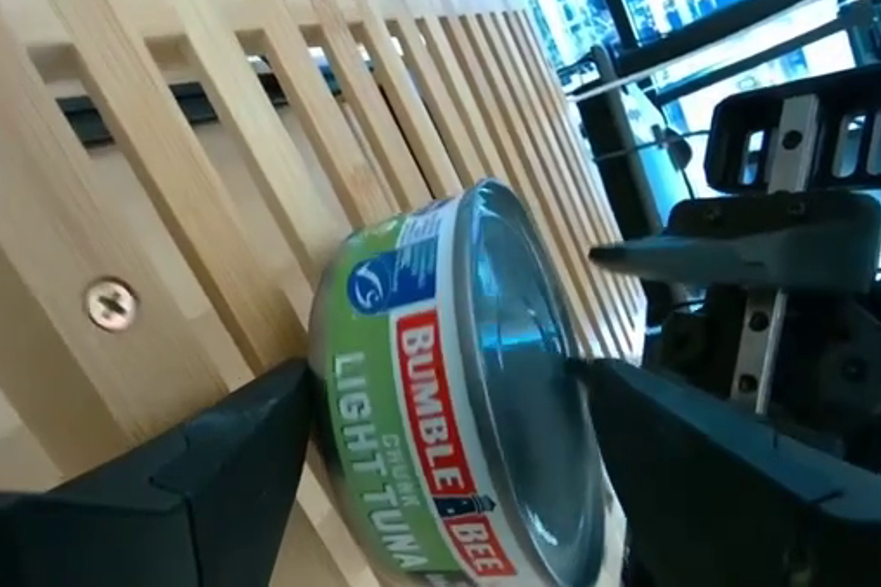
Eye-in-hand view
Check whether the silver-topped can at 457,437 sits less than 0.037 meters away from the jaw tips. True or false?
True.
